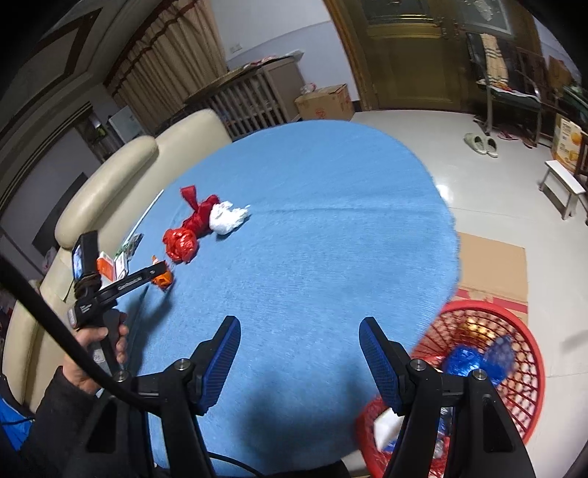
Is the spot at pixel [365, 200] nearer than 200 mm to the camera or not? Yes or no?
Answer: No
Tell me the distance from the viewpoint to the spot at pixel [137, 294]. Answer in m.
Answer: ~0.375 m
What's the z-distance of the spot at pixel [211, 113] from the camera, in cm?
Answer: ~86.2 cm
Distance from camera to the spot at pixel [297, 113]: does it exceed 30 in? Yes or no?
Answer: Yes
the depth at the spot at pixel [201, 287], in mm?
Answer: ~313 mm
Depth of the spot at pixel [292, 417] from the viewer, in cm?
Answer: ~16.8 cm
